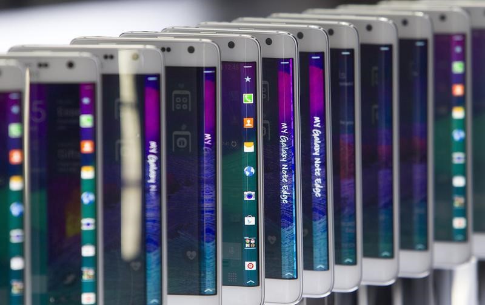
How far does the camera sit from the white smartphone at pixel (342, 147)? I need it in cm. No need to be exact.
87 centimetres
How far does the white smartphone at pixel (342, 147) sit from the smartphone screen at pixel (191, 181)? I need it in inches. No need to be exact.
5 inches
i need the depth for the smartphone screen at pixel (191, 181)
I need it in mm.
784 millimetres
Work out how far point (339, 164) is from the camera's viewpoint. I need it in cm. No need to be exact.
87 centimetres
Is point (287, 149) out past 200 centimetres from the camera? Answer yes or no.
No
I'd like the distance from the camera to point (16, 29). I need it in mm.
891 millimetres
